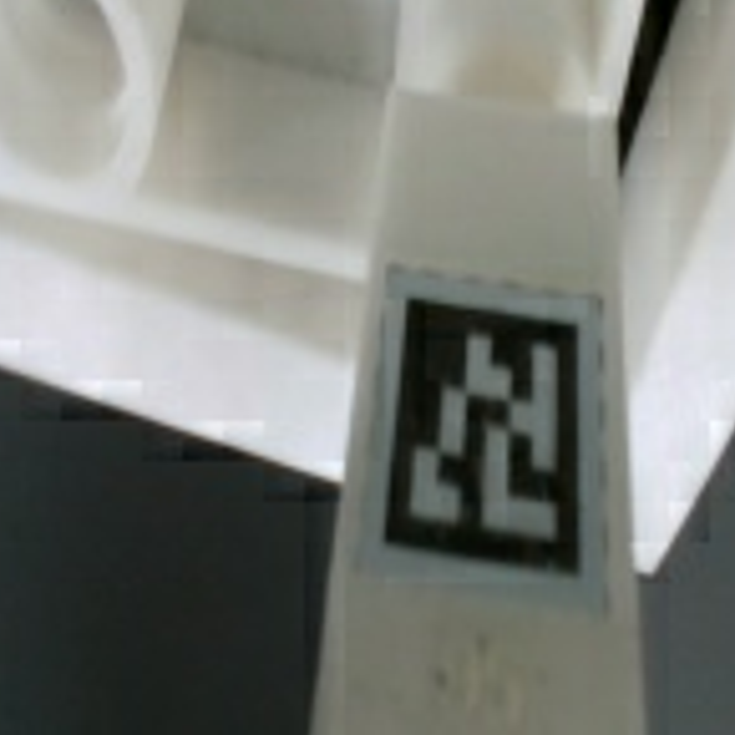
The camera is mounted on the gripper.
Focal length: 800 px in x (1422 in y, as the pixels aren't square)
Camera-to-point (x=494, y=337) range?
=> 3.7 inches
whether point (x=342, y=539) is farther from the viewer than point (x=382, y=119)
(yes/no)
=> no
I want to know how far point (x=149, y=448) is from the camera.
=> 8.1 inches
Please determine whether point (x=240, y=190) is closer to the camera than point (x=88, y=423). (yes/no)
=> yes
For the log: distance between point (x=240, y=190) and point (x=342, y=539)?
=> 2.6 inches
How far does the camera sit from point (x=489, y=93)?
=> 4.6 inches
